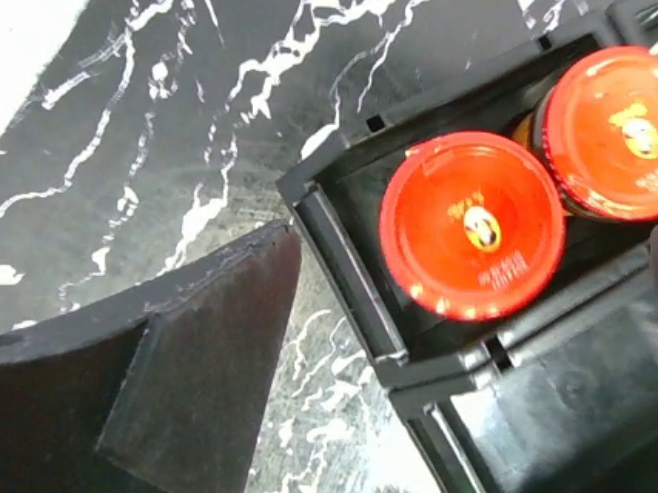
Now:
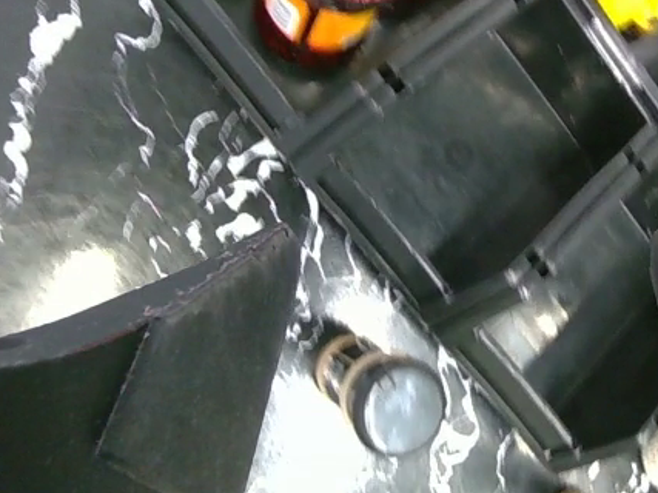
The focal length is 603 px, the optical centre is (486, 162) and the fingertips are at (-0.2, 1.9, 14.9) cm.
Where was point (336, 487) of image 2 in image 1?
out of view
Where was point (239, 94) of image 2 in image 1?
[349, 317]
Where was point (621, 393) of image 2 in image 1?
out of view
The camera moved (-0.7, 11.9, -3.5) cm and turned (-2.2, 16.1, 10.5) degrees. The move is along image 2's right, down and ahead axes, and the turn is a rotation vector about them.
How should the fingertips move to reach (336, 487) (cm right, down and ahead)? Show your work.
Same point in image 1: out of view, so can't triangulate
Depth ≈ 33.5 cm
Right of the camera ≈ -8.4 cm
Down from the camera ≈ 18.3 cm
From the fingertips = (right, down, depth) - fingertips = (-8.4, 18.3, 33.5) - (-0.2, 1.9, 14.9) = (-8.2, 16.4, 18.6) cm
Between the fingers? no
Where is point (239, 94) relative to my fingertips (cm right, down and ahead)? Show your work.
Same point in image 1: (349, 317)
Lens distortion: small
With the camera's turn undone = (349, 317) rotated by (2.2, -16.1, -10.5) degrees = (190, 348)
Shift in y = 348 - 94 = 254 px
Pixels from centre = 348 - 162 = 186 px
Depth = (focal length * move down - pixels from centre * move ahead) / shift = (603 * 11.9 - 186 * (-3.5)) / 254 = (7175.7 - (-651)) / 254 = 7826.7 / 254 = 30.8 cm
Right of the camera = (x - centre x) * depth / focal length = (239 - 486) * 30.8 / 603 = -12.6 cm
Down from the camera = (y - centre y) * depth / focal length = (94 - 162) * 30.8 / 603 = -3.5 cm
From the fingertips = (right, down, depth) - fingertips = (-12.6, -3.5, 30.8) - (-0.2, 1.9, 14.9) = (-12.4, -5.4, 15.9) cm
Between the fingers? no
